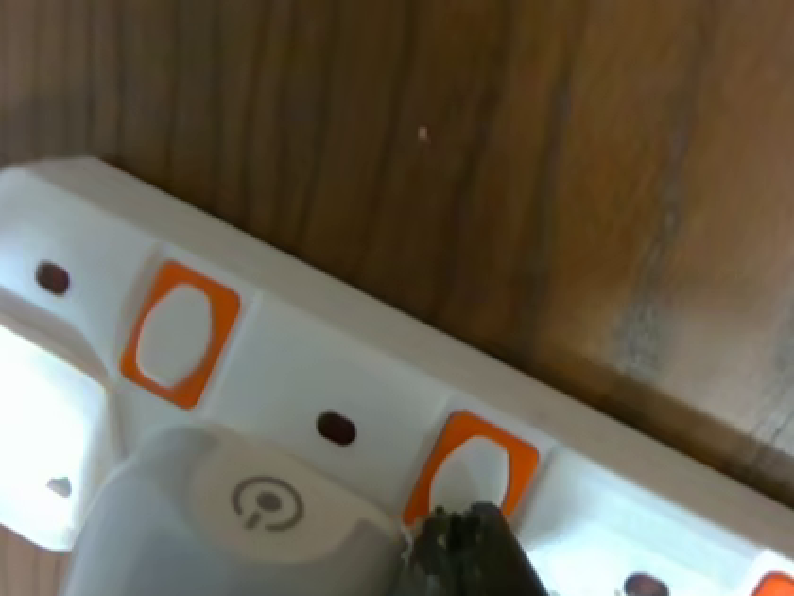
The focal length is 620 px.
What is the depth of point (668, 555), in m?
0.10
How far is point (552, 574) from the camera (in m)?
0.10
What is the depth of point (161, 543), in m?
0.08
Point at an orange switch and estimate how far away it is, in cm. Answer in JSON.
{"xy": [481, 464], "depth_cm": 9.9}
